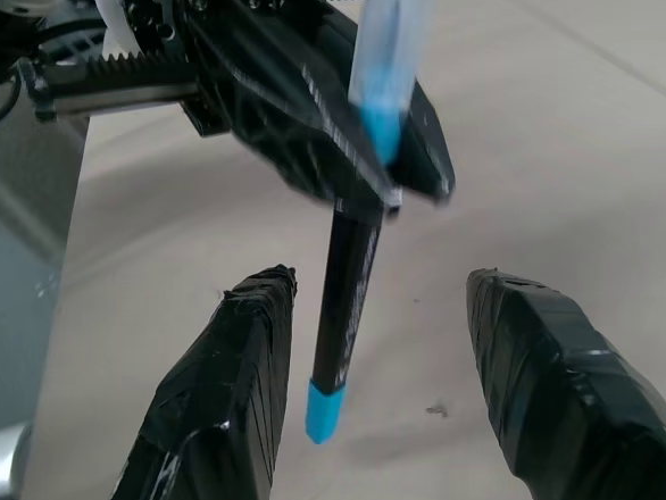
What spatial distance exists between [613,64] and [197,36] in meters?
0.28

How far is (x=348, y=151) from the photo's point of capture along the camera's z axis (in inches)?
2.96

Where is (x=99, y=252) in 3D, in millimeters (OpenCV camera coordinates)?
(-143, 2, 273)

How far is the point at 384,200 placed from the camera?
76mm

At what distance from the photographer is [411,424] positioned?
151mm

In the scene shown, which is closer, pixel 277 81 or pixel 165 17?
pixel 277 81

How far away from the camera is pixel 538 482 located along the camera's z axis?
6.8 cm

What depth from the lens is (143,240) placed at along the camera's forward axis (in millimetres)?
271

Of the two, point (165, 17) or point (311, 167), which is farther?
point (165, 17)

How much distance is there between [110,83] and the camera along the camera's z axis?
116 millimetres

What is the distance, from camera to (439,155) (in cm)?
8.2

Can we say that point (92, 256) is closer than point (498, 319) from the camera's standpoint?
No

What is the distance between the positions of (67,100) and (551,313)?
119 millimetres

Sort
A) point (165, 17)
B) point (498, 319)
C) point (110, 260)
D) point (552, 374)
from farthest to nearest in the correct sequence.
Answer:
point (110, 260) → point (165, 17) → point (498, 319) → point (552, 374)

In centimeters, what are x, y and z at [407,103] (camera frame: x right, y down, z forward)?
(1.4, -2.7, 8.1)

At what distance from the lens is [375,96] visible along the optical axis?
79mm

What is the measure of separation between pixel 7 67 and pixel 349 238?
244 millimetres

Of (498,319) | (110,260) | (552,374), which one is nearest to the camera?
(552,374)

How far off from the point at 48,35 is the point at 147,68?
157 millimetres

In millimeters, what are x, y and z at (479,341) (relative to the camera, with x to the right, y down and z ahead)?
(31, 19, 95)

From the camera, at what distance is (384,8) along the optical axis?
70 millimetres
